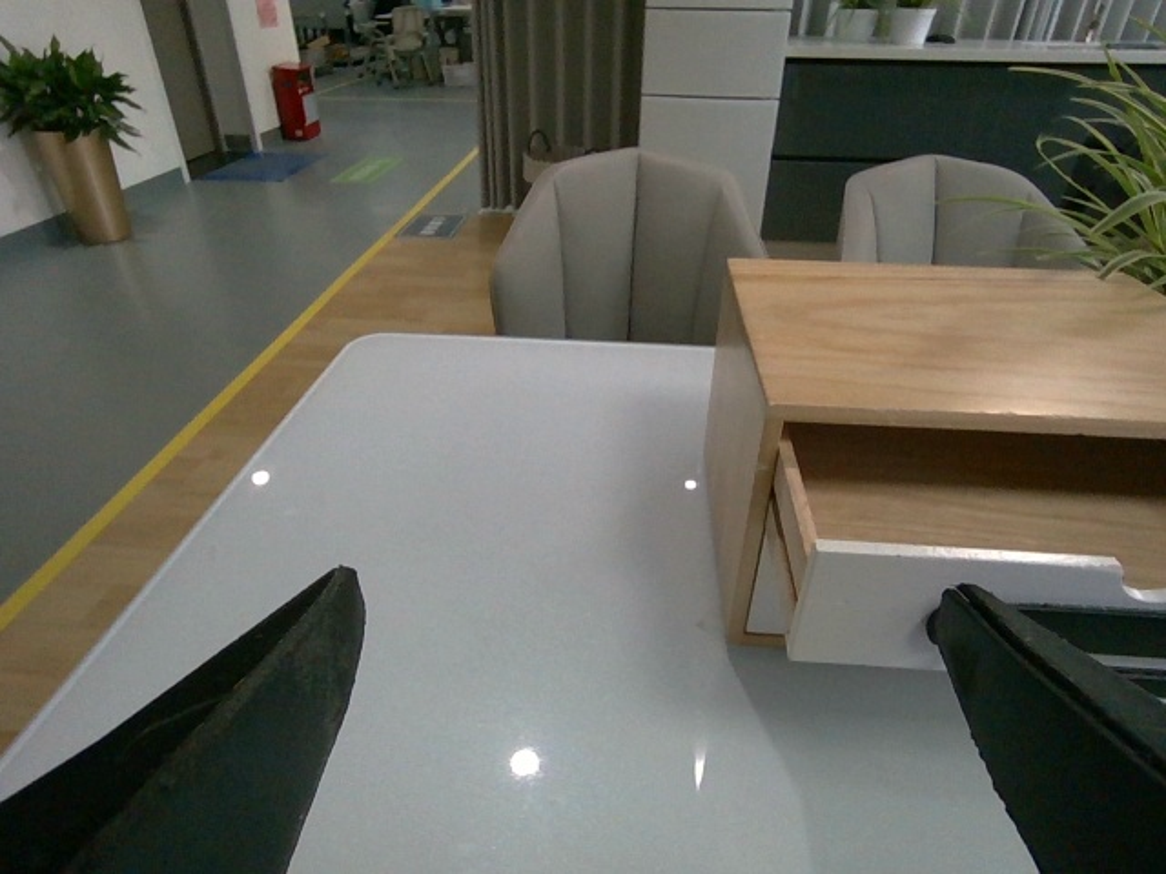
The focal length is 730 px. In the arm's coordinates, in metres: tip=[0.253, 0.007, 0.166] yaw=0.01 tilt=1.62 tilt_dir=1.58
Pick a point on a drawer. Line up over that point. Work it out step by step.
Drawer: at (864, 607)
Where the gripper would land: below the picture
Gap right in the picture ≈ 0.133 m
Gap up in the picture ≈ 0.198 m
Picture right, in the arm's axes = (cos(yaw), sin(yaw)) = (cos(0.01), sin(0.01)) = (1.000, 0.010)
Picture up, in the arm's axes = (-sin(yaw), cos(yaw)) = (-0.010, 1.000)
Move = gap right × picture right + gap up × picture up = 0.133 × (1.000, 0.010) + 0.198 × (-0.010, 1.000) = (0.131, 0.199) m
Target = tip + move = (0.253, 0.007) + (0.131, 0.199) = (0.384, 0.206) m
Distance to move = √(0.131² + 0.199²) = 0.238 m
Lined up already (within 0.02 m)? 0.238 ≥ 0.02, so no
